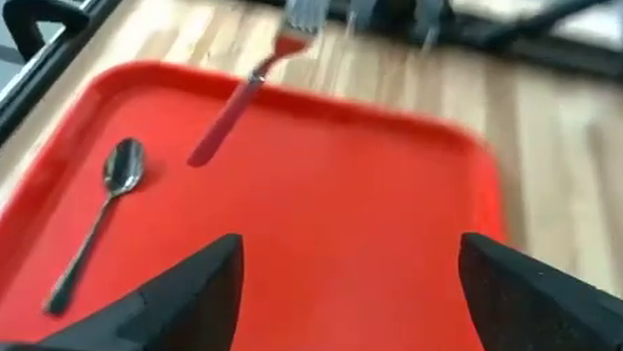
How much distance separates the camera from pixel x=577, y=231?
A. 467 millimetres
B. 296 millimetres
A
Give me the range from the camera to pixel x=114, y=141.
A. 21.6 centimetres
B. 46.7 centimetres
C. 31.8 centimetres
B
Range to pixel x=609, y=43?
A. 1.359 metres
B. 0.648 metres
B
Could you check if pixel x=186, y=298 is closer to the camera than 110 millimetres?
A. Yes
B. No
A
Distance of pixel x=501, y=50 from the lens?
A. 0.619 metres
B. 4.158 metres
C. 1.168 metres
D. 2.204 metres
A
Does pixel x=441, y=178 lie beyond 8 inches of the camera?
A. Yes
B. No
A
